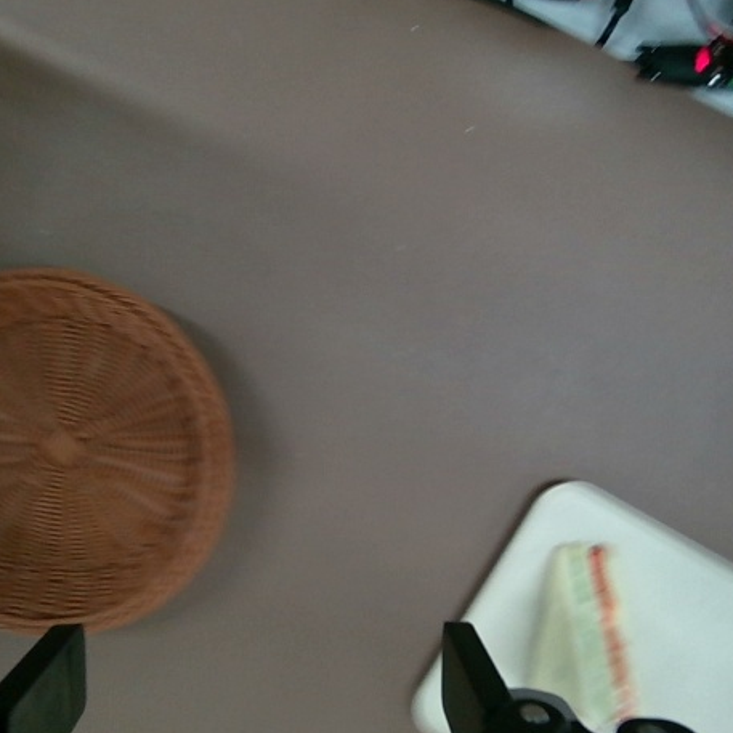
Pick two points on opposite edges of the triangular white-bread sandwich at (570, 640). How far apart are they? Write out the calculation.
True size ≈ 8.0 cm
Endpoints: (533, 646), (623, 632)
Size in pixels = √((623 - 533)² + (646 - 632)²) = 91 px
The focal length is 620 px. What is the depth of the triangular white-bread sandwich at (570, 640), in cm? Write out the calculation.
Distance = focal length · true size / size in pixels = 620 · 8.0 / 91 = 54.5 cm
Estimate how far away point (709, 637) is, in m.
0.551
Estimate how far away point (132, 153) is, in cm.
51.2
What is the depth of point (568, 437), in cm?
53.8
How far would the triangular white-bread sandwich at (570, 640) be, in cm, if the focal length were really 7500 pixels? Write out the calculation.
Distance = focal length · true size / size in pixels = 7500 · 8.0 / 91 = 659.3 cm
